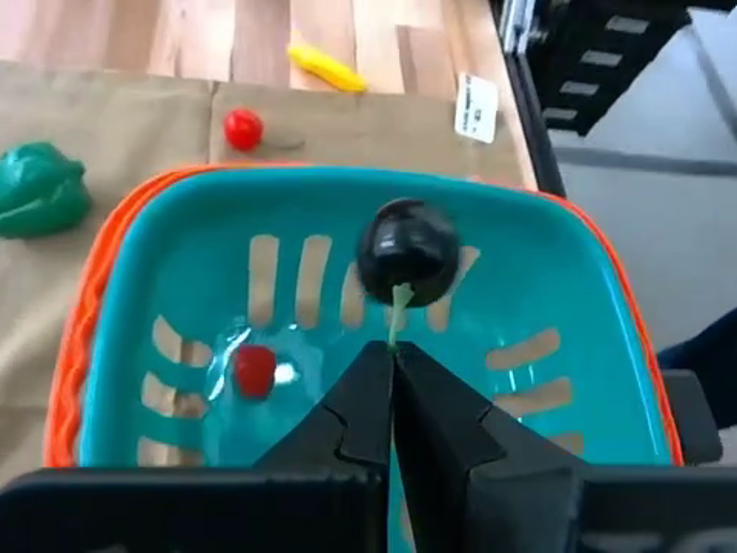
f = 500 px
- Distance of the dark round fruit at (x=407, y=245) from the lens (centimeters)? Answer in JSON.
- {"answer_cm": 10.3}
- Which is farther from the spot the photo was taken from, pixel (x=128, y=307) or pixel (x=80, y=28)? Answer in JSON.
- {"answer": "pixel (x=80, y=28)"}
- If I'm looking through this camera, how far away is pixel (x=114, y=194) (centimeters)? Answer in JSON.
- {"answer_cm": 29.4}
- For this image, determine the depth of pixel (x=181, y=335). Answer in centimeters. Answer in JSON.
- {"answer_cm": 25.2}
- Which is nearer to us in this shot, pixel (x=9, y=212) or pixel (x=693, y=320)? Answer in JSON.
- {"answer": "pixel (x=9, y=212)"}
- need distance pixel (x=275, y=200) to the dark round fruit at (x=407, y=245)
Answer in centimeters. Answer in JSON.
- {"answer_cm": 12.4}
